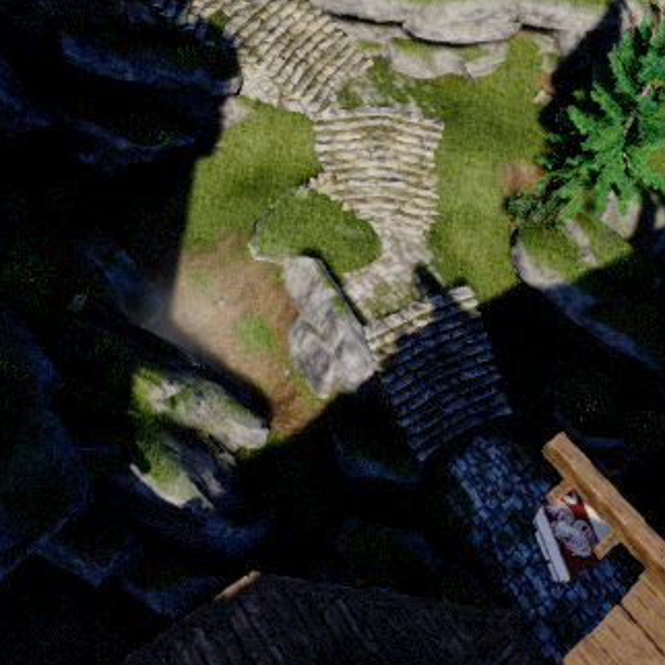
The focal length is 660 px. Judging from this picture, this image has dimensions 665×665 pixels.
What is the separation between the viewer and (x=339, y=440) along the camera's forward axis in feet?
61.4

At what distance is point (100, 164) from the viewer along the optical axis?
2047 cm

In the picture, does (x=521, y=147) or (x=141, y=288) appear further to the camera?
(x=521, y=147)

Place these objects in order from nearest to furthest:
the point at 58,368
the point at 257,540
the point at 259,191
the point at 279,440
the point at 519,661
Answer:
the point at 519,661
the point at 58,368
the point at 257,540
the point at 279,440
the point at 259,191

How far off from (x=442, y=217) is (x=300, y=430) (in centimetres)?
814

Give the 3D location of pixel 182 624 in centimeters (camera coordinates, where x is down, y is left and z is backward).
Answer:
(538, 270, -1294)

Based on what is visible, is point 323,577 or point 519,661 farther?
point 323,577

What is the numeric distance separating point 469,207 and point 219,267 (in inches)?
321

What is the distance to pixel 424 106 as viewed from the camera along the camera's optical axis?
2189cm

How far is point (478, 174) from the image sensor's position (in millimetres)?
21053

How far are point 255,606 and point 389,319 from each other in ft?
28.4

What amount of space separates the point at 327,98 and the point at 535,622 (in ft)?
55.2

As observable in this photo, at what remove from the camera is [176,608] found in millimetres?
16223

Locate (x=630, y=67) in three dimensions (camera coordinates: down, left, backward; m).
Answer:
(-7.77, -8.75, -18.14)

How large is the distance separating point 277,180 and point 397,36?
23.0 ft

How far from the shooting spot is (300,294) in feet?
62.6

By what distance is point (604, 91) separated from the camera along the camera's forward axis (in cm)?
1905

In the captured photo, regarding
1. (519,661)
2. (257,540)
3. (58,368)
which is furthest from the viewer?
(257,540)

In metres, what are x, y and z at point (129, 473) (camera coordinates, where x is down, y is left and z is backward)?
(3.10, 4.44, -15.47)

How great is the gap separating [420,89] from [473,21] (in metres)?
2.81

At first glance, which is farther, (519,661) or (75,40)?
(75,40)

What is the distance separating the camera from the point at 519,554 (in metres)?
18.0

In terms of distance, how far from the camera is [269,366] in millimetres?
19862
